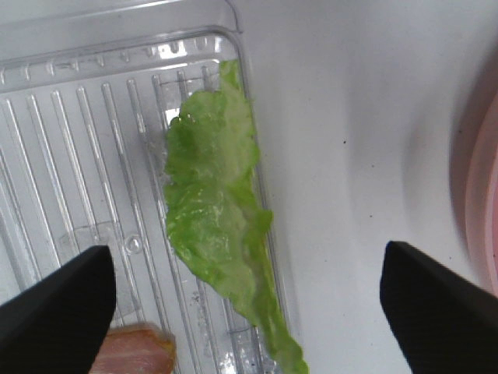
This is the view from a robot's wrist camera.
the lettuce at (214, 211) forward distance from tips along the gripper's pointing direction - 5.3 centimetres
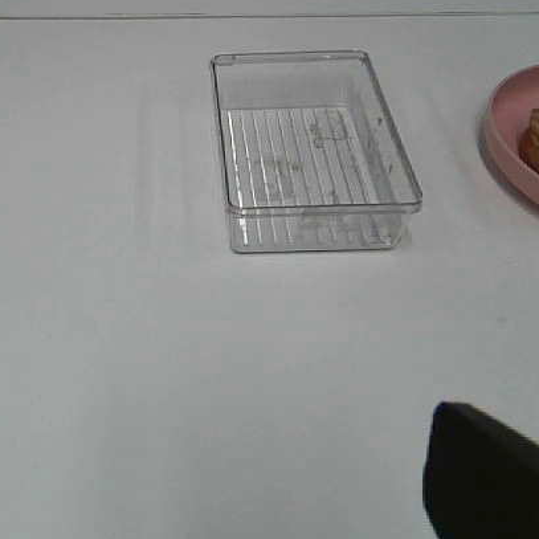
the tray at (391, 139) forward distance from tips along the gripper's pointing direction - 39.1 centimetres
